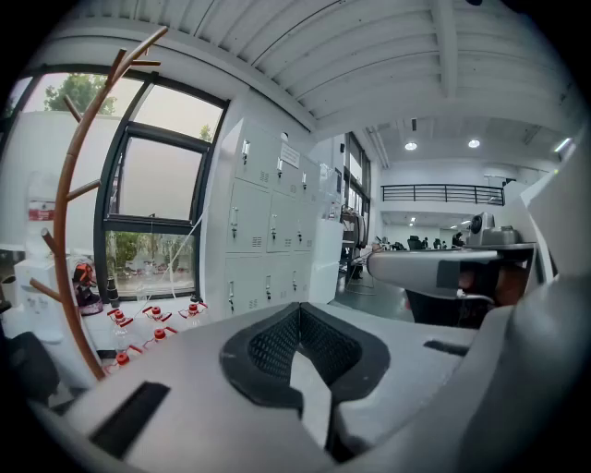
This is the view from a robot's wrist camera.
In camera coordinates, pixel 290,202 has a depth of 1.1 m.
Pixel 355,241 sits 2.9 m from the camera.
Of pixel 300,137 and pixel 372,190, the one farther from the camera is pixel 372,190.
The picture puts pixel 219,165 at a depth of 0.9 m.
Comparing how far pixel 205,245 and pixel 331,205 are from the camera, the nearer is pixel 205,245.
